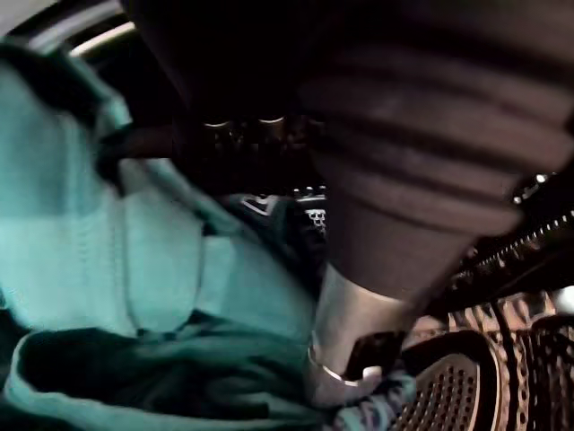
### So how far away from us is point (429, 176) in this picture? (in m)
I'd estimate 0.046 metres.

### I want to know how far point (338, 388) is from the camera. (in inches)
Maybe 2.8 inches.

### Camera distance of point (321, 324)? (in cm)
About 6.9 centimetres from the camera.

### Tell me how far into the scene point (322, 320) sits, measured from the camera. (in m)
0.068 metres, roughly.

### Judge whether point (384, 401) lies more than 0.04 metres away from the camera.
Yes.

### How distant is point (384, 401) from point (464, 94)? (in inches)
About 3.0 inches.

